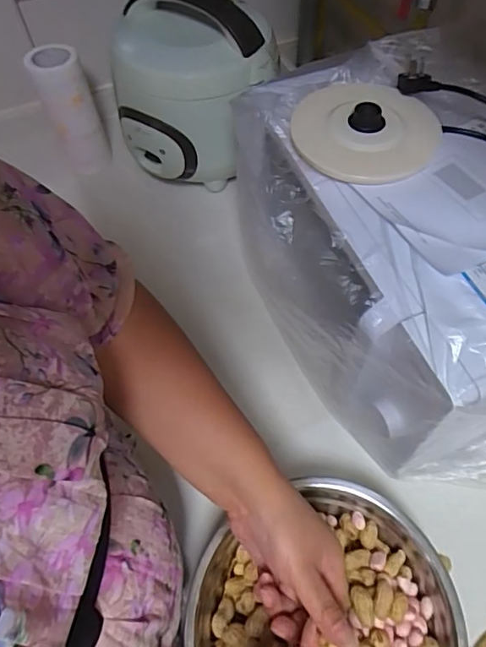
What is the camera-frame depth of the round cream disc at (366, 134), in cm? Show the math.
Edge pixels: (290, 134), (442, 134)
Physical size across the line of sight ≈ 15.7 cm
Size in pixels = 442 − 290 = 152 px
Focal length ≈ 500 px
Distance from the camera = focal length × physical size / size in pixels = 500 × 15.7 / 152 = 51.6 cm
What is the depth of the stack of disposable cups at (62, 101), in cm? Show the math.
Edge pixels: (43, 45), (97, 172)
Physical size across the line of sight ≈ 21.4 cm
Size in pixels = √((97 − 43)² + (172 − 45)²) = 138 px
Distance from the camera = focal length × physical size / size in pixels = 500 × 21.4 / 138 = 77.5 cm
